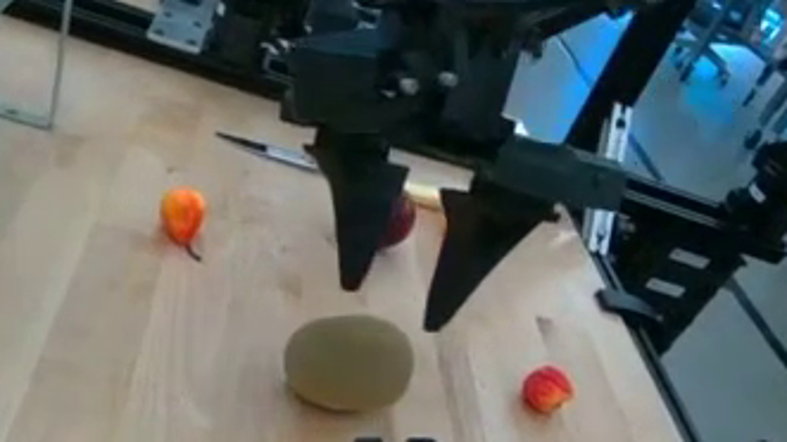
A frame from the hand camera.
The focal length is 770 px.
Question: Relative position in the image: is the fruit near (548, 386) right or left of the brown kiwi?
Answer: right

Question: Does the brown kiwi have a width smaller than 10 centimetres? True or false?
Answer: true

